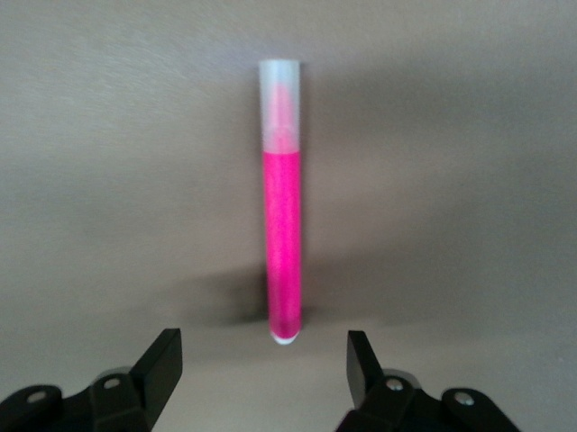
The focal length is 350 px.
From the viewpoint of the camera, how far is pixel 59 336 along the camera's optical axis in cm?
19.0

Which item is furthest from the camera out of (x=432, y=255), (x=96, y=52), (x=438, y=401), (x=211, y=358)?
(x=211, y=358)

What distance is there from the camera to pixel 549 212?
15.8cm

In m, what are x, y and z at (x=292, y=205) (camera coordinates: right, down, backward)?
(0.001, -0.005, -0.150)

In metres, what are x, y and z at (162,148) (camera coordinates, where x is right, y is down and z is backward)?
(-0.056, -0.030, -0.152)

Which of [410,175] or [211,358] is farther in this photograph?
[211,358]

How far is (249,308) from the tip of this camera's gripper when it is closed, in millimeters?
23

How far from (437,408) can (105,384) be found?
0.103 metres

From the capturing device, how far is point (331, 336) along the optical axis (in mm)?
185

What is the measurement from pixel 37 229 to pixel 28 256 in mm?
17

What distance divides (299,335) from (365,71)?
13.2cm

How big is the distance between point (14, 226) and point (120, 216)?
2.10 inches

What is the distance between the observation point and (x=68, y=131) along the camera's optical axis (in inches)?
5.93

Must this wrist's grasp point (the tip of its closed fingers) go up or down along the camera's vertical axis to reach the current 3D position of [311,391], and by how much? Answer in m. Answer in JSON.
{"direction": "down", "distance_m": 0.041}

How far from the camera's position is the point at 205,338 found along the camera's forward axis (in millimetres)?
188

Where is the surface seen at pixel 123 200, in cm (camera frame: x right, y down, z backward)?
(-7.8, -0.8, -16.1)

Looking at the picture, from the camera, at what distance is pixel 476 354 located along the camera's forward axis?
0.187m

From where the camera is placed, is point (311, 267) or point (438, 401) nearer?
point (438, 401)

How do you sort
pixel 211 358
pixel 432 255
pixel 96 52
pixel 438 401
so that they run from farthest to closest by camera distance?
pixel 211 358, pixel 432 255, pixel 96 52, pixel 438 401

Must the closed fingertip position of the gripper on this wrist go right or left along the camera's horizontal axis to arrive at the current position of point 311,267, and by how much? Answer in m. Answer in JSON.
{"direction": "right", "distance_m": 0.021}

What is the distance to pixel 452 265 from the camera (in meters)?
0.169

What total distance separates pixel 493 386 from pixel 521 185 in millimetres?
117

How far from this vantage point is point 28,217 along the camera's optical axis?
165 mm

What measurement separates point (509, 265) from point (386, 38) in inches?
4.76

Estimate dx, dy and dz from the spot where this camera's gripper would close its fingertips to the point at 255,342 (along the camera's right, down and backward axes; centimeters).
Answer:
(-0.8, 0.8, -2.4)

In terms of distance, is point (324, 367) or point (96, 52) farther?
point (324, 367)

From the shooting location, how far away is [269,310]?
0.564ft
